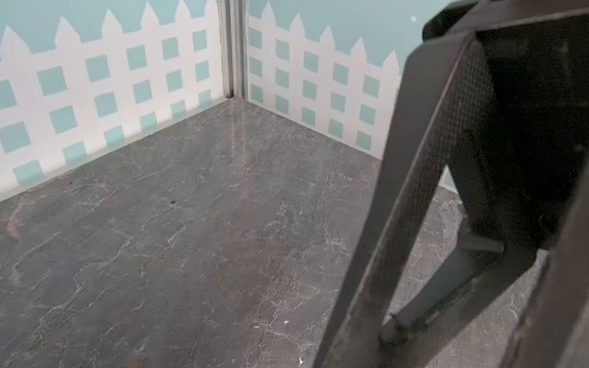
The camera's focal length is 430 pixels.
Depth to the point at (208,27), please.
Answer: around 0.825 m
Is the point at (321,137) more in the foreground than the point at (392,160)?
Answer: no
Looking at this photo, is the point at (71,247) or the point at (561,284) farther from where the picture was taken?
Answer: the point at (71,247)
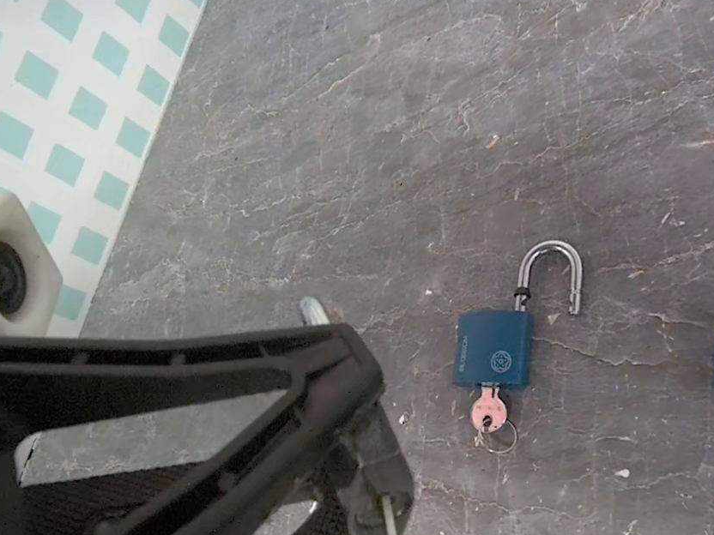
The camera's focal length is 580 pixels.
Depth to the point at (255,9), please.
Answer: around 0.571 m
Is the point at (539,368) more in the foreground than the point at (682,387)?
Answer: no
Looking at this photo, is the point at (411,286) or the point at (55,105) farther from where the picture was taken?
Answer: the point at (55,105)
